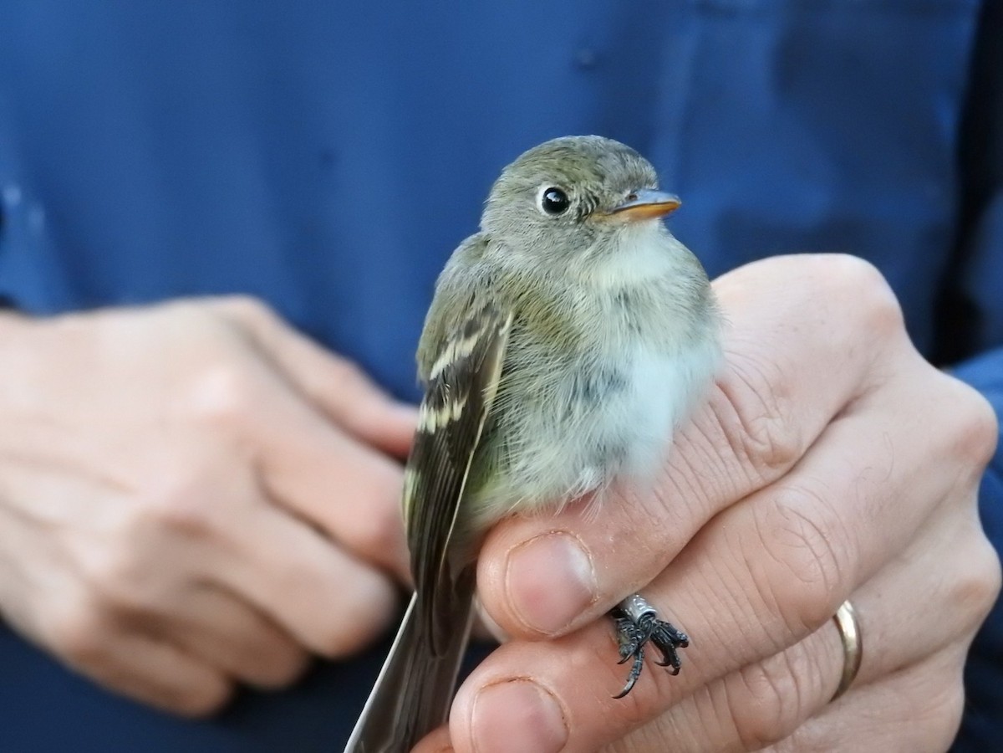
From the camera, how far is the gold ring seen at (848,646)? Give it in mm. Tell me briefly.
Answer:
Approximately 219 mm.
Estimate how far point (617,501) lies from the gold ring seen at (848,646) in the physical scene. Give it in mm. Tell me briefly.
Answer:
Looks like 44 mm.
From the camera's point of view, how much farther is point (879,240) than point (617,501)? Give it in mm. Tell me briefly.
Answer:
Around 71 mm, I think.
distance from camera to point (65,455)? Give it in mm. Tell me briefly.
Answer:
Its depth is about 260 mm.
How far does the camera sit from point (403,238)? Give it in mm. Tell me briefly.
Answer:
Roughly 279 mm from the viewpoint.
